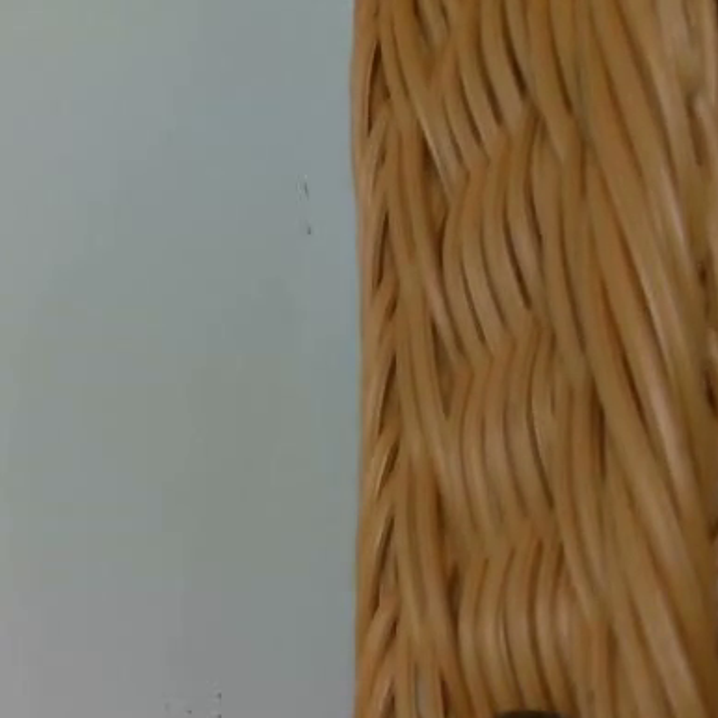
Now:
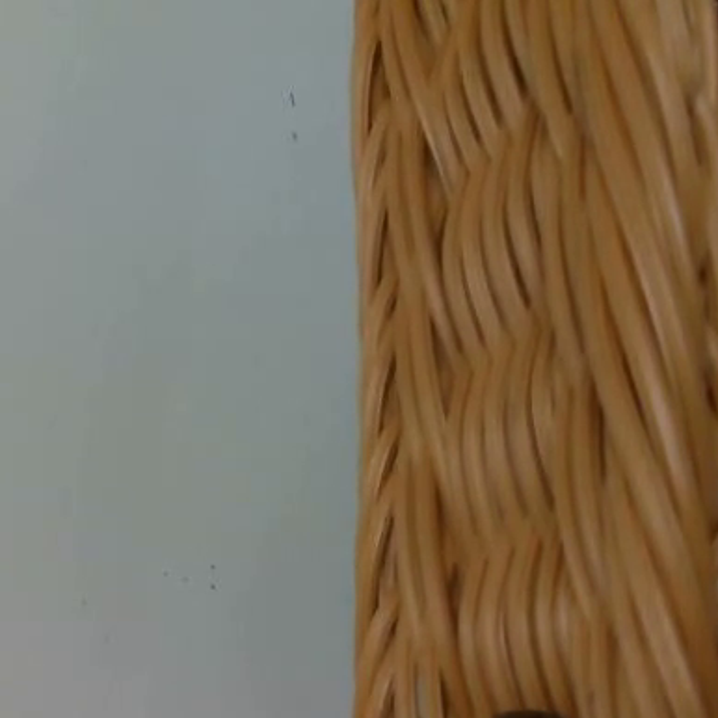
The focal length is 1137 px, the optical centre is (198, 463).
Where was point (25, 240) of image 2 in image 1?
[15, 359]
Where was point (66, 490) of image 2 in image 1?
[58, 628]
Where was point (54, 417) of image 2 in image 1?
[46, 549]
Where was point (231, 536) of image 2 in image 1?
[239, 667]
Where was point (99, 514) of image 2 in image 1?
[95, 652]
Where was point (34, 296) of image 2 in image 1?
[25, 418]
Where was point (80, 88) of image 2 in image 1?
[77, 192]
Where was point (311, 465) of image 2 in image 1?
[325, 584]
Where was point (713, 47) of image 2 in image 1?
moved
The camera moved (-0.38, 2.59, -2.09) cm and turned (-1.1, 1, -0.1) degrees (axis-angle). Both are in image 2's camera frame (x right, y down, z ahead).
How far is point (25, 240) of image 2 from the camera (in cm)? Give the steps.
Match in image 1: (15, 359)
Lens distortion: small
Corrected for the turn = (15, 359) rotated by (1.1, -1, 0.1) degrees = (-6, 336)
Disparity in y = 336 − 240 = 96 px
Pixels from centre = 336 − 463 = -127 px
Depth = (focal length × move down − pixels from centre × move ahead) / disparity = (1137 × 2.59 − (-127) × (-2.09)) / 96 = (2944.83 − 265.43) / 96 = 2679.4 / 96 = 27.9 cm
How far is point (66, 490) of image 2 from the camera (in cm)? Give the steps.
Match in image 1: (58, 628)
Lens distortion: small
Corrected for the turn = (58, 628) rotated by (1.1, -1, 0.1) degrees = (38, 606)
Disparity in y = 606 − 490 = 116 px
Pixels from centre = 606 − 463 = 143 px
Depth = (focal length × move down − pixels from centre × move ahead) / disparity = (1137 × 2.59 − 143 × (-2.09)) / 116 = (2944.83 − (-298.87)) / 116 = 3243.7 / 116 = 28.0 cm
